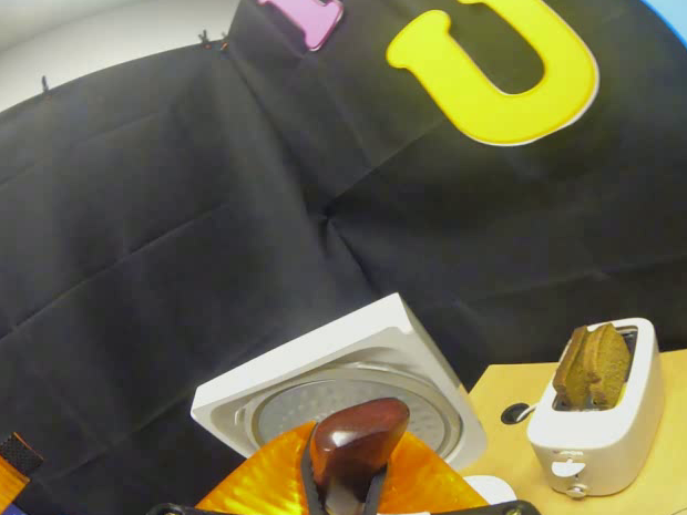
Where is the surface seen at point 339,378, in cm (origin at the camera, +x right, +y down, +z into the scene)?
(-0.3, 9.7, 23.8)

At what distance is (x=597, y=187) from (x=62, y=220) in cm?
114.7

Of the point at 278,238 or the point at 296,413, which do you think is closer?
the point at 296,413

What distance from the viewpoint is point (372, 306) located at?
0.247 metres

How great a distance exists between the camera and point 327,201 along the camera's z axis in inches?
32.22

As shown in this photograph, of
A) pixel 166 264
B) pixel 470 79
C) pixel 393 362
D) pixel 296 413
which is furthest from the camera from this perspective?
pixel 166 264

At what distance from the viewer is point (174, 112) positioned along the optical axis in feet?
3.237

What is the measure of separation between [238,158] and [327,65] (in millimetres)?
393

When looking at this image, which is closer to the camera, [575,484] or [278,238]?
[575,484]

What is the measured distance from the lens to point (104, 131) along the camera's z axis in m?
0.837

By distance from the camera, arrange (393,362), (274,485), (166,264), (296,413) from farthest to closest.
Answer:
(166,264) → (296,413) → (393,362) → (274,485)

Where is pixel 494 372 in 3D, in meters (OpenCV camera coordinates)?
(0.315, 0.268, 0.655)

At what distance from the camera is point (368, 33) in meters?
0.527

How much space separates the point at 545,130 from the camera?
40.6 cm

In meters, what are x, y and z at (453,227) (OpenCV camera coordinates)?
(0.198, -0.062, 0.616)

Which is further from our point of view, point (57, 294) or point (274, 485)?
point (57, 294)

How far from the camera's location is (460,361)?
0.694 meters

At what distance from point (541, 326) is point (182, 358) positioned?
87.5cm

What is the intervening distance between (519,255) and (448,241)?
138 mm

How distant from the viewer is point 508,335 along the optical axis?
0.607 meters

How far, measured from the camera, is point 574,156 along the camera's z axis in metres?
0.394

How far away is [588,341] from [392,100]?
0.522 m

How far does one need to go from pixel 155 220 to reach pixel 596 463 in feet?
3.557
